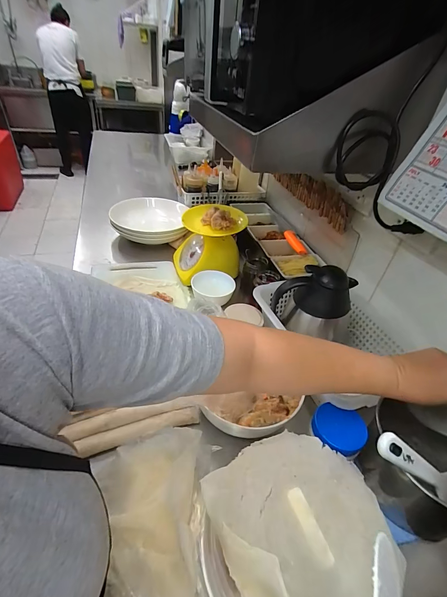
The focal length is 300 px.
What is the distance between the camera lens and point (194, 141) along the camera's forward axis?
6.186 feet

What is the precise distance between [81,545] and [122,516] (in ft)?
0.645

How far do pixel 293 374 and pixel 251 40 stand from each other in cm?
44.3

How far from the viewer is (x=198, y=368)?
0.814ft

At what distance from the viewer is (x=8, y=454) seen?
16.7cm

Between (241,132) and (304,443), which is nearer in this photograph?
(304,443)

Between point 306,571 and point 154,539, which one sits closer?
point 306,571

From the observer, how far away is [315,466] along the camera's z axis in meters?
0.339

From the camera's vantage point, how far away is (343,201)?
66.7 cm

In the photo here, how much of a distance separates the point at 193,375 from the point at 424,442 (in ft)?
1.332

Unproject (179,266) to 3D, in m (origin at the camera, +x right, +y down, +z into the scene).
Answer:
(-0.126, -0.090, 0.842)

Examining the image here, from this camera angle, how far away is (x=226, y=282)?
2.386 ft

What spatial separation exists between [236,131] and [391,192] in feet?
0.921

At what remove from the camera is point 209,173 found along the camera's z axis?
41.98 inches

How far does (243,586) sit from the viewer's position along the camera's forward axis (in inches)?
10.59

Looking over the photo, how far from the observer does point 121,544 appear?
12.06 inches

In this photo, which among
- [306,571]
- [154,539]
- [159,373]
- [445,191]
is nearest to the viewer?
[159,373]

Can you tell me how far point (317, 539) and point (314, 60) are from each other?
0.619 metres

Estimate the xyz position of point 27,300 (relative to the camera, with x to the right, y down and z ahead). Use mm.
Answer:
(-111, 1, 167)

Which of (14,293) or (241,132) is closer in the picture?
(14,293)

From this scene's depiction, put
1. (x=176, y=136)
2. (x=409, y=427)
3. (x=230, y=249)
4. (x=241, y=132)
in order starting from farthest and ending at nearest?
(x=176, y=136) → (x=230, y=249) → (x=241, y=132) → (x=409, y=427)

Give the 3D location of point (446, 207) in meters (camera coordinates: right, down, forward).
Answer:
(0.299, -0.122, 0.396)

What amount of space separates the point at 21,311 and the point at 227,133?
52.1 centimetres
